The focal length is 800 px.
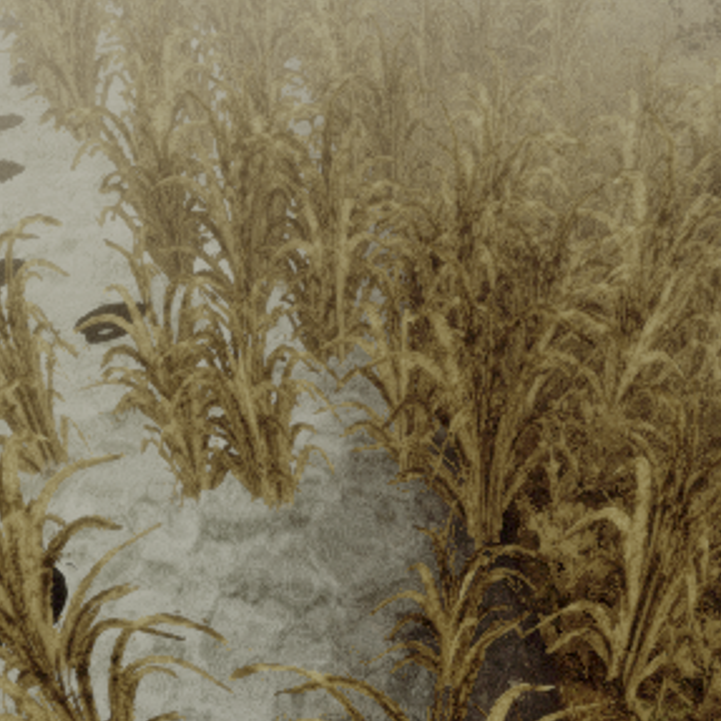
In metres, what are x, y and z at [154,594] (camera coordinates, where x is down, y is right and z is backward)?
(1.25, -1.15, -4.70)

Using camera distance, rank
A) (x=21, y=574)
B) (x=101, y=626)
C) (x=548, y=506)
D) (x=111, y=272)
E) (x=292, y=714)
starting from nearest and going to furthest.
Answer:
(x=101, y=626) → (x=21, y=574) → (x=292, y=714) → (x=548, y=506) → (x=111, y=272)

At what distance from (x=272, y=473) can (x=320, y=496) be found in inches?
20.9

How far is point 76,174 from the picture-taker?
813cm

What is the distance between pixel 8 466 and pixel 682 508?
2.69 meters

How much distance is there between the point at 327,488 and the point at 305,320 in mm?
1121

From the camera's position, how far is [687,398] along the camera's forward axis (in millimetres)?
5036

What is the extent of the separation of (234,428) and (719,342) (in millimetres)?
2999

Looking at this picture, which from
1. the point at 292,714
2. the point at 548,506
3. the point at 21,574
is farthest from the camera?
the point at 548,506

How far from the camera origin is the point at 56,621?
14.1 feet

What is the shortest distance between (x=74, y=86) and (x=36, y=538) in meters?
5.75

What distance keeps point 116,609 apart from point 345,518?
1.36 metres

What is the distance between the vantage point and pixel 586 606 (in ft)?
12.2

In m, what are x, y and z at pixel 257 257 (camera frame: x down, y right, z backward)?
(-0.77, -0.75, -5.76)

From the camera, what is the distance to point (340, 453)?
5.36 m

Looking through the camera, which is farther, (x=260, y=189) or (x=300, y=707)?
(x=260, y=189)

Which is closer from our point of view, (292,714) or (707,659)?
(707,659)

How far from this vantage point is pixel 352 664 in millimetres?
4351

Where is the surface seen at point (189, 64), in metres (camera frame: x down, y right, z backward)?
(-2.66, -1.54, -6.81)

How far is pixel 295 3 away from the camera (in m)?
8.14

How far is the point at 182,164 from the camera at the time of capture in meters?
5.67

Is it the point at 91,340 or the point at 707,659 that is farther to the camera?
the point at 91,340

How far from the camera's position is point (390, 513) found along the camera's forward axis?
5015 millimetres
